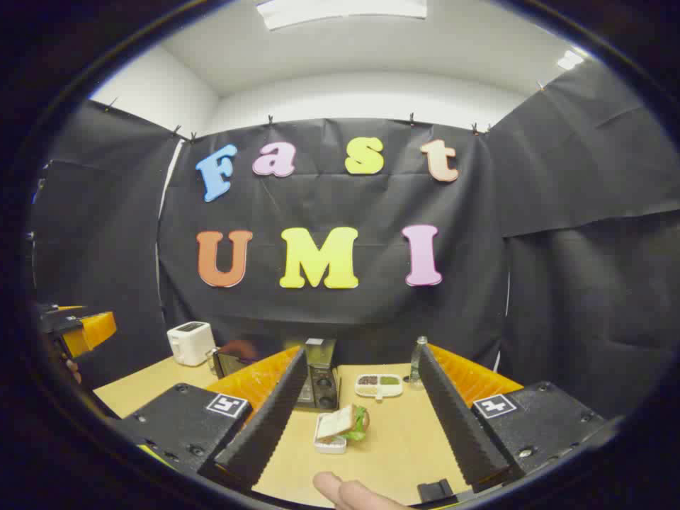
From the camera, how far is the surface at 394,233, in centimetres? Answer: 101.6 cm
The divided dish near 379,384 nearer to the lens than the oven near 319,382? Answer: nope
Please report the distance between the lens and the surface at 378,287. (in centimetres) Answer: 98.8 cm
